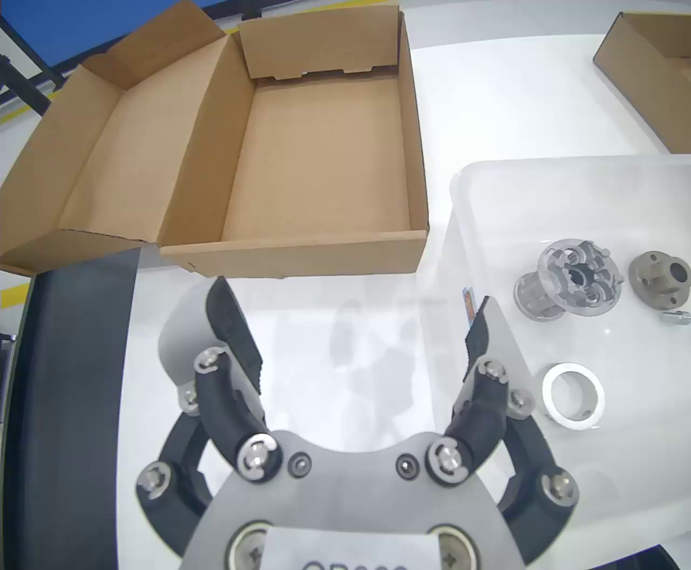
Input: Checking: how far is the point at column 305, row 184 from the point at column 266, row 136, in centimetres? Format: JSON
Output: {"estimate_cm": 10.4}
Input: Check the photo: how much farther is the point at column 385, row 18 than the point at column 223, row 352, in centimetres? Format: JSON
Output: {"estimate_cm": 20.3}
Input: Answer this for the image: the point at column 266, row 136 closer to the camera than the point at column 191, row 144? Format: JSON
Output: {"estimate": false}
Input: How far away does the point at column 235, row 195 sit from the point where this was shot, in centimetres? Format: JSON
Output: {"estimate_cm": 30.9}
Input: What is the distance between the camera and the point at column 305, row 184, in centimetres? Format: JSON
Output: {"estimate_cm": 29.9}
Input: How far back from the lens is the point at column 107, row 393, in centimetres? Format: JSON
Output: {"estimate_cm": 27.1}
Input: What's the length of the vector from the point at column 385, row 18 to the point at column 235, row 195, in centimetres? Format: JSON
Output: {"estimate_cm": 27.8}
